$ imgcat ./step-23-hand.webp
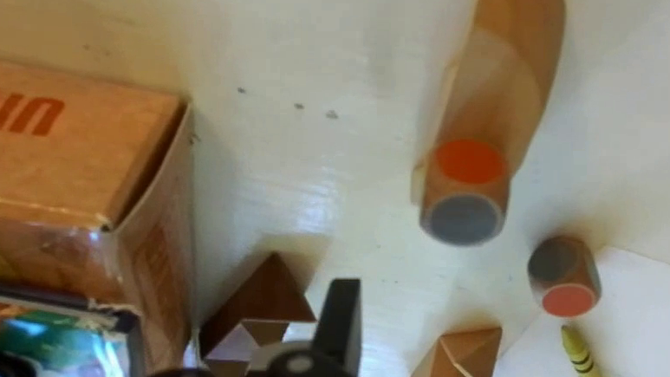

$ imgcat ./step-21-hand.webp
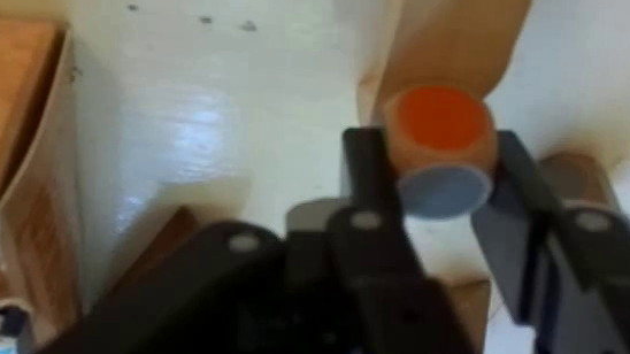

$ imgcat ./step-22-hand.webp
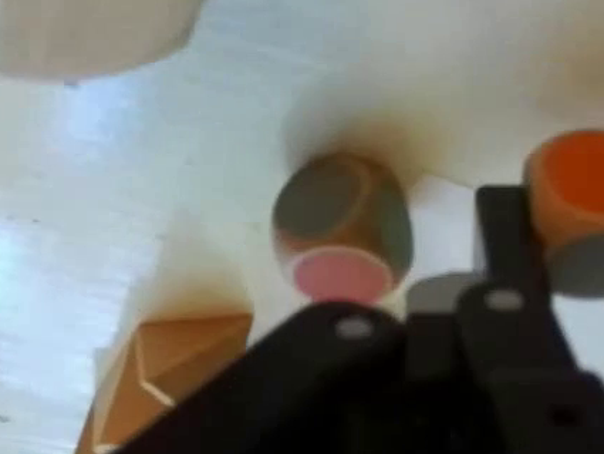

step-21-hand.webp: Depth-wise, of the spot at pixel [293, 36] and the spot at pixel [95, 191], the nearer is the spot at pixel [293, 36].
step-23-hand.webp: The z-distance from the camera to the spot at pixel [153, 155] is 165 mm.
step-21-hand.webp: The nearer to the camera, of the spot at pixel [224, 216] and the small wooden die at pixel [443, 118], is the small wooden die at pixel [443, 118].
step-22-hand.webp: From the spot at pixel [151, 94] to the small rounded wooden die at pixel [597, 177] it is 72 mm.
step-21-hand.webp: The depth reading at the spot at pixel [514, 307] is 147 mm.
